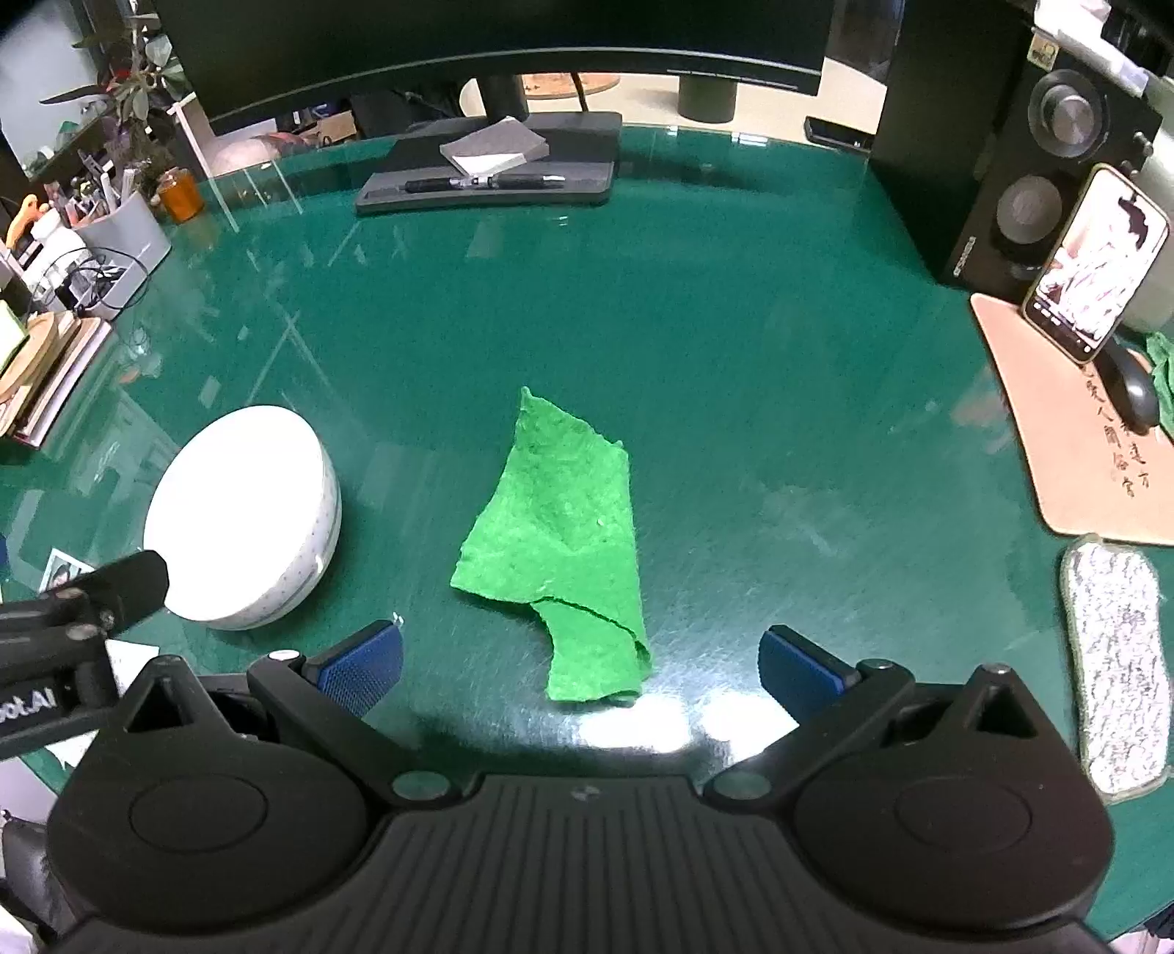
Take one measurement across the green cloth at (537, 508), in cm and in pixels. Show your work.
Physical size ≈ 12.5 cm
Edge pixels: (524, 388), (560, 700)
Apparent size = √((560 - 524)² + (700 - 388)²) = 314 px
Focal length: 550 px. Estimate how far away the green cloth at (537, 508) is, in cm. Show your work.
Depth = focal length · physical size / apparent size = 550 · 12.5 / 314 = 21.9 cm
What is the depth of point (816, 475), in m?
0.256
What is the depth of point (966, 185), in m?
0.259
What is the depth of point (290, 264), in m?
0.371
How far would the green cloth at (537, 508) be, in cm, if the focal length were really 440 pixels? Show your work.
Depth = focal length · physical size / apparent size = 440 · 12.5 / 314 = 17.5 cm
